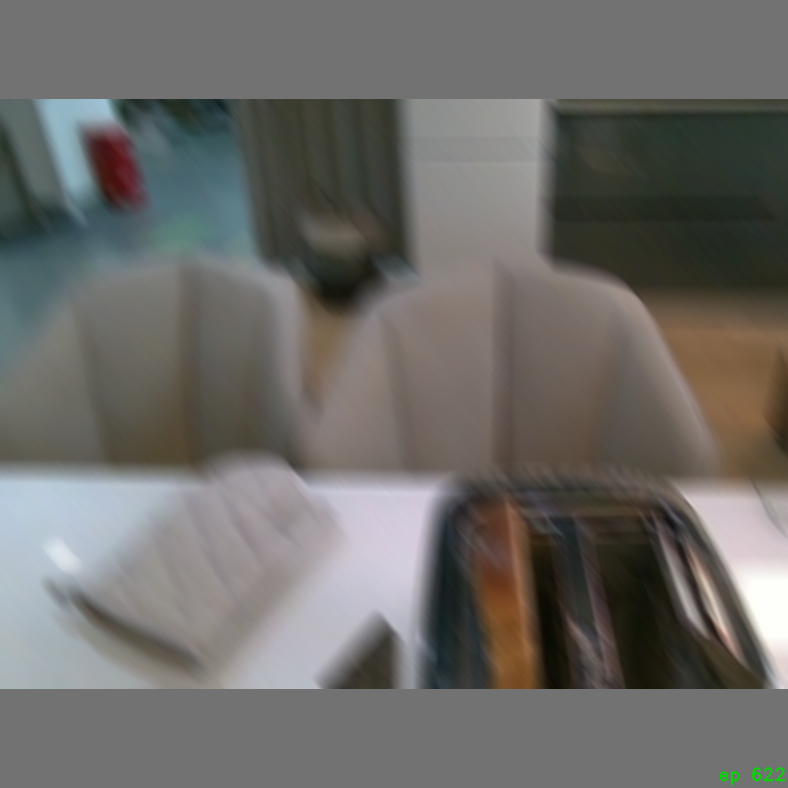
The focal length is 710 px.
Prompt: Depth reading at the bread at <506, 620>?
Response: About 29.6 centimeters.

